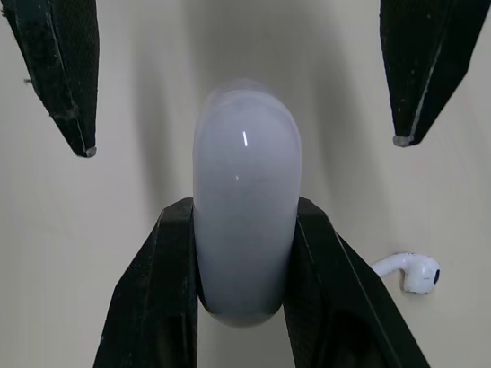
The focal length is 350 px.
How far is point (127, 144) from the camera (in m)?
0.162
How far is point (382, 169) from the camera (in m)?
0.167
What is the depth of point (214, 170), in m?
0.064
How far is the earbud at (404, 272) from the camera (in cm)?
15.6
